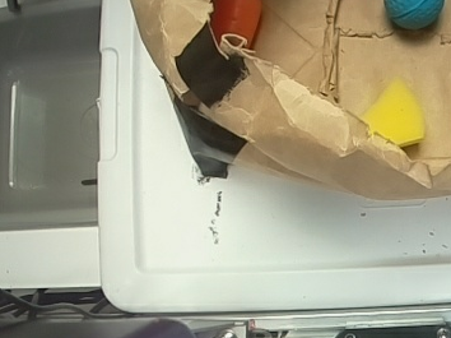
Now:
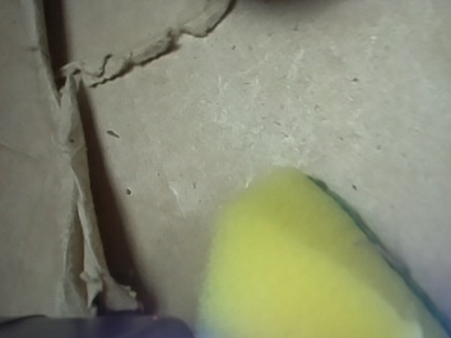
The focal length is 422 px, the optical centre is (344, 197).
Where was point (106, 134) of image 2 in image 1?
[340, 50]
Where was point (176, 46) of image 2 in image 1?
[371, 37]
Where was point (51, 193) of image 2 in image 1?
[316, 58]
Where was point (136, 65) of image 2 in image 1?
[358, 36]
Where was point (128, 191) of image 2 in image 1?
[341, 68]
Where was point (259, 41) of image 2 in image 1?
[395, 47]
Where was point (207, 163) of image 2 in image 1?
[368, 71]
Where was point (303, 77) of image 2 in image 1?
[403, 61]
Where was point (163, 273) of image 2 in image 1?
[343, 94]
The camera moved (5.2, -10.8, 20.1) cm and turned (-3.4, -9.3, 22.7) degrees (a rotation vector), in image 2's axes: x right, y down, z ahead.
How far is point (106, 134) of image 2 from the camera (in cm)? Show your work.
In image 1: (340, 50)
Lens distortion: too large to triangulate
Depth by eye: about 8.9 cm
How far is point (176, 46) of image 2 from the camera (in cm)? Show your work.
In image 1: (371, 37)
Lens distortion: small
Corrected for the turn = (371, 37) rotated by (3.4, 9.3, -22.7) degrees = (369, -5)
Shift in x = 369 - 176 = 193 px
Pixels from centre = 369 - 344 = 25 px
Depth = (focal length * move right - pixels from centre * move ahead) / shift = (422 * 5.2 - 25 * 20.1) / 193 = (2194.4 - 502.5) / 193 = 1691.9 / 193 = 8.8 cm
